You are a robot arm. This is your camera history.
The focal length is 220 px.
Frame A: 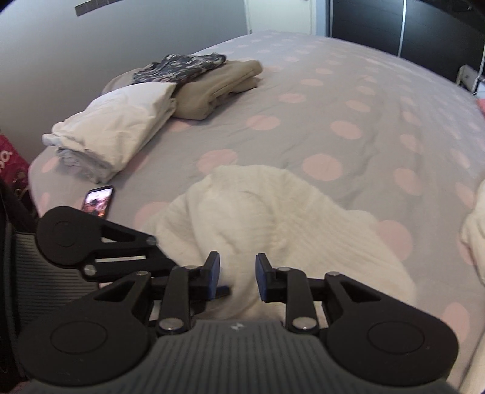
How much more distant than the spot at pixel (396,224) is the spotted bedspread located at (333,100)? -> The spotted bedspread located at (333,100) sits 9.4 inches further back.
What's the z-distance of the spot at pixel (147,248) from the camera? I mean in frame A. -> I'd estimate 5.7 inches.
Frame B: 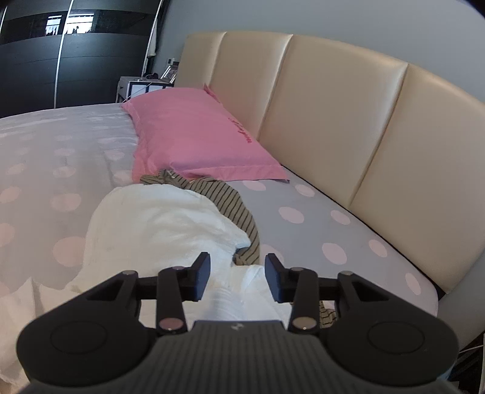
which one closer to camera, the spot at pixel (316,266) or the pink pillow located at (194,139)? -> It looks like the spot at pixel (316,266) is nearer.
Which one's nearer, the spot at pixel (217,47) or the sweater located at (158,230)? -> It's the sweater located at (158,230).
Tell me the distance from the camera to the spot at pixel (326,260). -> 17.8 inches.
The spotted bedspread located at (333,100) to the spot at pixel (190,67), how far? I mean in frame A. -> About 15.6 inches apart.
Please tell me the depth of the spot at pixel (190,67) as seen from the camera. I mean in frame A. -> Somewhere near 20.7 inches.
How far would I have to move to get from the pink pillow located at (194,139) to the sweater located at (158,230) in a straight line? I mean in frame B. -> It's about 15.1 inches.
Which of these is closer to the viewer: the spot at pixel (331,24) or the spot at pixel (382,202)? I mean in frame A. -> The spot at pixel (382,202) sits closer.
